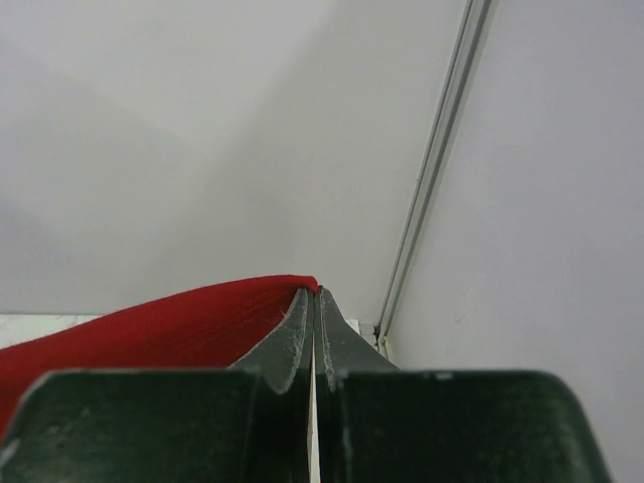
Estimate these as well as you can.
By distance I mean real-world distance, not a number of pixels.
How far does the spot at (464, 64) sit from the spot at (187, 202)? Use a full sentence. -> Going straight from the spot at (187, 202) to the spot at (464, 64) covers 0.490 meters.
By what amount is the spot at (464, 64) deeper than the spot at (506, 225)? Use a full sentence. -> In this image, the spot at (464, 64) is behind the spot at (506, 225) by roughly 0.083 meters.
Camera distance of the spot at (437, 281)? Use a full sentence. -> Along the camera's viewing axis, the spot at (437, 281) is 0.652 meters out.
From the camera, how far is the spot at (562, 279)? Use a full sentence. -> Looking through the camera, the spot at (562, 279) is about 0.373 meters away.
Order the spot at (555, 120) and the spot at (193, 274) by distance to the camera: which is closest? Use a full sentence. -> Comparing how far the spot at (555, 120) and the spot at (193, 274) are from the camera, the nearer is the spot at (555, 120).
